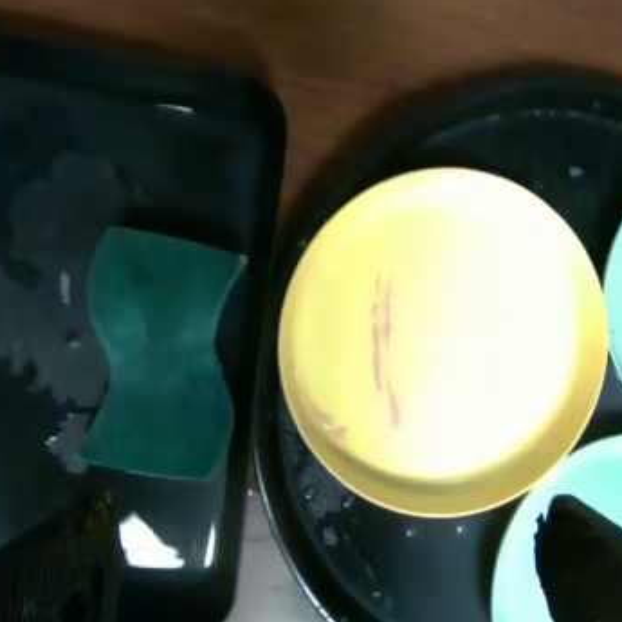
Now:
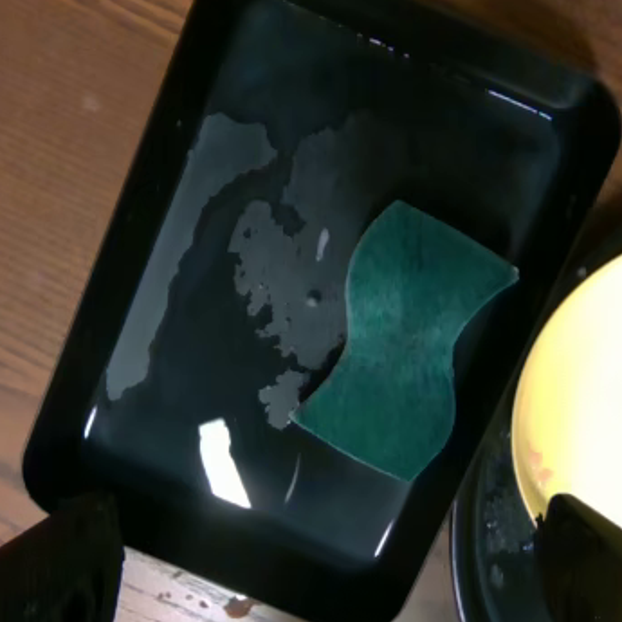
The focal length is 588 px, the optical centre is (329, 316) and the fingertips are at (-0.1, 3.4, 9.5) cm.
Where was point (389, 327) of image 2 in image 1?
[140, 344]
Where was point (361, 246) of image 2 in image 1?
[92, 278]
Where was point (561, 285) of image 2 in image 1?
[286, 260]
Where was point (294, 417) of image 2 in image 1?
[79, 456]
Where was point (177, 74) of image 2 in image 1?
out of view
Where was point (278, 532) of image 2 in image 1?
[112, 574]
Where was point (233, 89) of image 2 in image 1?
out of view
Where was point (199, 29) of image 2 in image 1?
out of view
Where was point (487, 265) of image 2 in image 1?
[211, 261]
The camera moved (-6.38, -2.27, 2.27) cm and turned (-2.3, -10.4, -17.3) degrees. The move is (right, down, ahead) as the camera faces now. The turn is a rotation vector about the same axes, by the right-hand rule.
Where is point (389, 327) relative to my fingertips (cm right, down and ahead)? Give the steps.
Match in image 1: (140, 344)
Lens distortion: small
With the camera's turn undone = (140, 344) rotated by (2.3, 10.4, 17.3) degrees = (255, 280)
Disparity in x = 255 − 389 = -134 px
Pixels from centre = 255 − 329 = -74 px
Depth = (focal length × move right − pixels from centre × move ahead) ÷ disparity = (588 × (-6.38) − (-74) × 2.27) ÷ (-134) = (-3751.44 − (-167.98)) ÷ (-134) = -3583.46 ÷ (-134) = 26.7 cm
Right of the camera = (x − centre x) × depth ÷ focal length = (389 − 329) × 26.7 ÷ 588 = 2.7 cm
Down from the camera = (y − centre y) × depth ÷ focal length = (327 − 316) × 26.7 ÷ 588 = 0.5 cm
Offset = (right, down, depth) − fingertips = (2.7, 0.5, 26.7) − (-0.1, 3.4, 9.5) = (2.8, -2.9, 17.2) cm
Is that point where the fingertips would close? no
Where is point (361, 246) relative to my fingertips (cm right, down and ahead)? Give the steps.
Match in image 1: (92, 278)
Lens distortion: small
With the camera's turn undone = (92, 278) rotated by (2.3, 10.4, 17.3) degrees = (230, 207)
Disparity in x = 230 − 361 = -131 px
Pixels from centre = 230 − 329 = -99 px
Depth = (focal length × move right − pixels from centre × move ahead) ÷ disparity = (588 × (-6.38) − (-99) × 2.27) ÷ (-131) = (-3751.44 − (-224.73)) ÷ (-131) = -3526.71 ÷ (-131) = 26.9 cm
Right of the camera = (x − centre x) × depth ÷ focal length = (361 − 329) × 26.9 ÷ 588 = 1.5 cm
Down from the camera = (y − centre y) × depth ÷ focal length = (246 − 316) × 26.9 ÷ 588 = -3.2 cm
Offset = (right, down, depth) − fingertips = (1.5, -3.2, 26.9) − (-0.1, 3.4, 9.5) = (1.6, -6.6, 17.4) cm
Is that point where the fingertips would close? no
